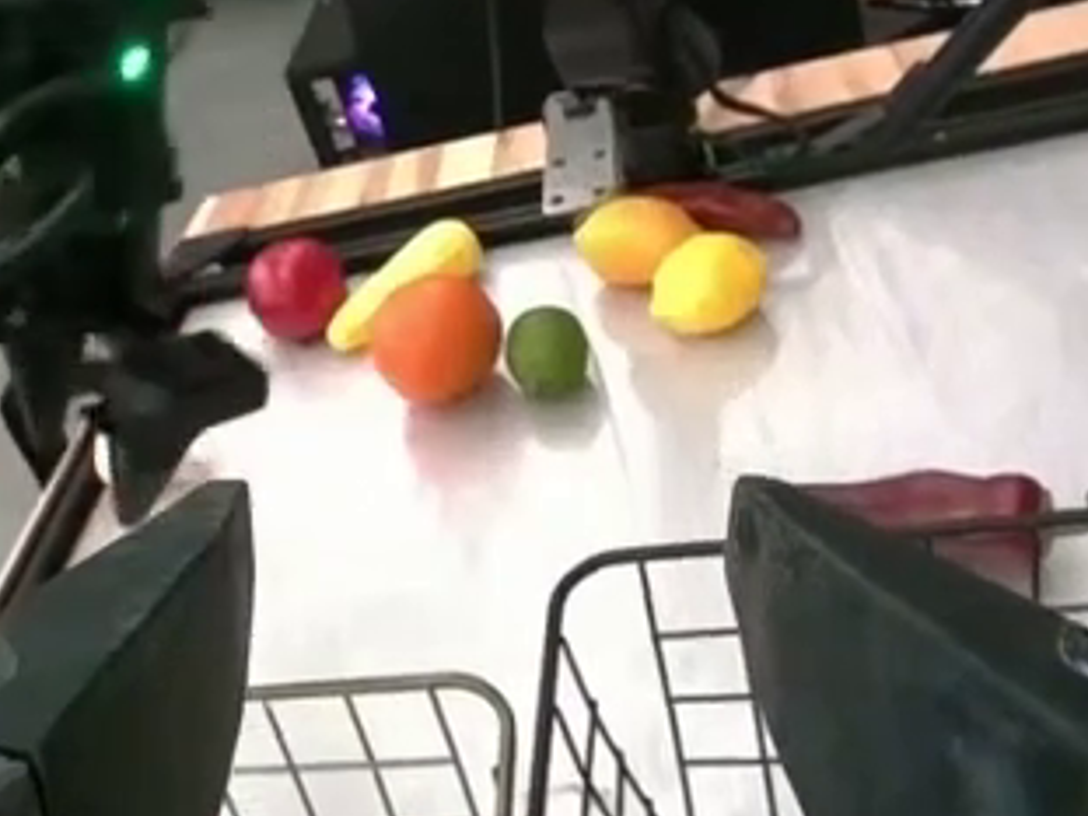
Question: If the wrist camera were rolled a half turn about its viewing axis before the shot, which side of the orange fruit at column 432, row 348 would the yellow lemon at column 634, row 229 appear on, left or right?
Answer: left

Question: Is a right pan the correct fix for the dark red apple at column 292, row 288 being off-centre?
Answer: no

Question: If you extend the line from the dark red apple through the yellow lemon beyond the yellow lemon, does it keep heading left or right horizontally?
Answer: right

